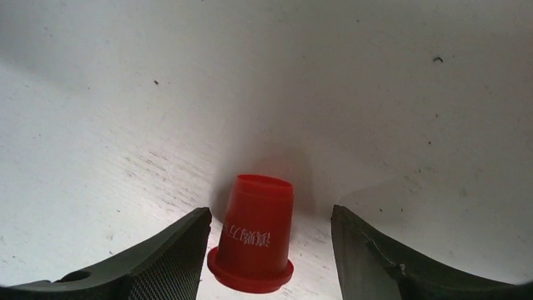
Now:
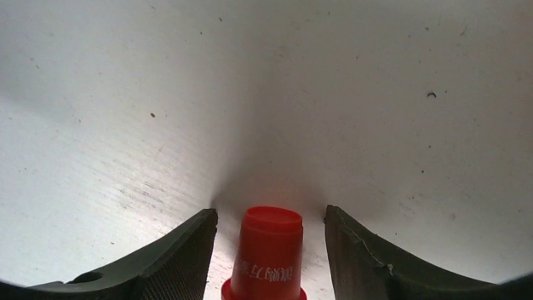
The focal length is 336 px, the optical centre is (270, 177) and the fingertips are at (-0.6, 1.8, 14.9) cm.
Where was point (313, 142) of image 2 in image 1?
[314, 112]
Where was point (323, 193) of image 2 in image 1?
[323, 166]
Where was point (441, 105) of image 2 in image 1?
[448, 70]
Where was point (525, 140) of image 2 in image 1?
out of view
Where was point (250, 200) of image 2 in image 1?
[251, 172]
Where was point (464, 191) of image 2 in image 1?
[476, 165]
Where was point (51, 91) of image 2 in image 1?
[63, 59]
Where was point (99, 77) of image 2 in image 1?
[106, 44]
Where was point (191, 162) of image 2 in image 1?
[194, 130]
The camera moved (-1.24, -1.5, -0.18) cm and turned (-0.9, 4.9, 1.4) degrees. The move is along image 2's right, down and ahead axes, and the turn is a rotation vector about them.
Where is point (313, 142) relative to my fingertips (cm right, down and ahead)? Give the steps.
Match in image 1: (314, 112)
Lens distortion: small
Without the rotation = (314, 112) rotated by (0.9, -4.9, -1.4) degrees = (283, 106)
Shift in y = 106 − 142 = -36 px
Pixels from centre = 106 − 177 = -71 px
Depth = (focal length × move down − pixels from centre × move ahead) ÷ shift = (336 × (-1.5) − (-71) × (-0.18)) ÷ (-36) = (-504 − 12.78) ÷ (-36) = -516.78 ÷ (-36) = 14.4 cm
Right of the camera = (x − centre x) × depth ÷ focal length = (313 − 270) × 14.4 ÷ 336 = 1.8 cm
Down from the camera = (y − centre y) × depth ÷ focal length = (142 − 177) × 14.4 ÷ 336 = -1.5 cm
Offset = (right, down, depth) − fingertips = (1.8, -1.5, 14.4) − (-0.6, 1.8, 14.9) = (2.4, -3.3, -0.5) cm
Between the fingers? no
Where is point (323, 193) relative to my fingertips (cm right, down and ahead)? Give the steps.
Match in image 1: (323, 166)
Lens distortion: small
Without the rotation = (323, 166) rotated by (0.9, -4.9, -1.4) degrees = (294, 160)
Shift in y = 160 − 193 = -33 px
Pixels from centre = 160 − 177 = -17 px
Depth = (focal length × move down − pixels from centre × move ahead) ÷ shift = (336 × (-1.5) − (-17) × (-0.18)) ÷ (-33) = (-504 − 3.06) ÷ (-33) = -507.06 ÷ (-33) = 15.4 cm
Right of the camera = (x − centre x) × depth ÷ focal length = (323 − 270) × 15.4 ÷ 336 = 2.4 cm
Down from the camera = (y − centre y) × depth ÷ focal length = (193 − 177) × 15.4 ÷ 336 = 0.7 cm
Offset = (right, down, depth) − fingertips = (2.4, 0.7, 15.4) − (-0.6, 1.8, 14.9) = (3.0, -1.1, 0.5) cm
Between the fingers? maybe
